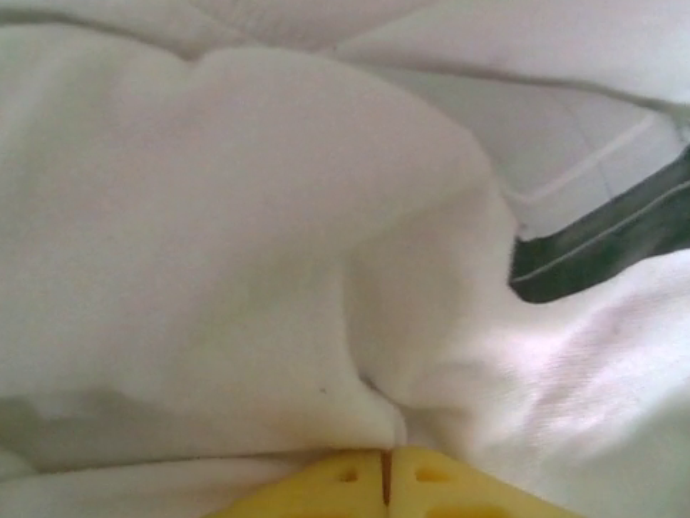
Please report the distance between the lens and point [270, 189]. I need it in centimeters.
It's 8.7 centimeters away.

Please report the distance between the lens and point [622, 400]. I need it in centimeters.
It's 10.1 centimeters away.

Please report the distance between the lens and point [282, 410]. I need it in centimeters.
It's 8.7 centimeters away.

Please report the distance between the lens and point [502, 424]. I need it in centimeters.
It's 9.6 centimeters away.

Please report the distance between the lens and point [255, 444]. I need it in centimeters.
It's 9.3 centimeters away.

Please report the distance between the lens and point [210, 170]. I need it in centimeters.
It's 8.9 centimeters away.

